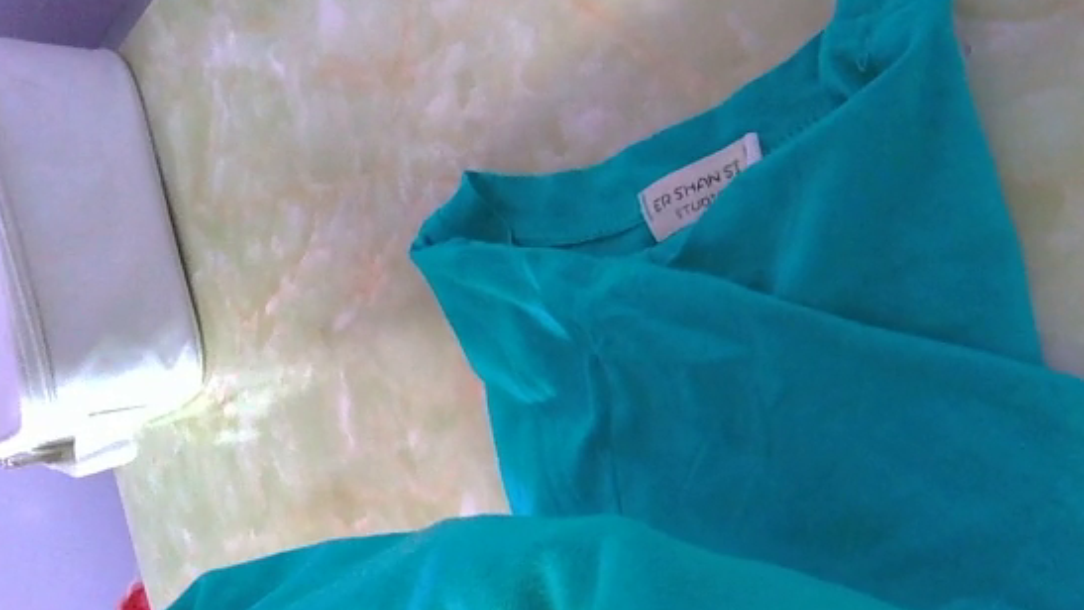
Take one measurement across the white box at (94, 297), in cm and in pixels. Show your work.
True size: about 25.5 cm
Endpoints: (94, 52), (94, 470)
Size in the image = 470 - 52 = 418 px
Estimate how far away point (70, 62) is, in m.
0.44
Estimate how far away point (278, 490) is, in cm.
44.2
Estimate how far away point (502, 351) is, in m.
0.27
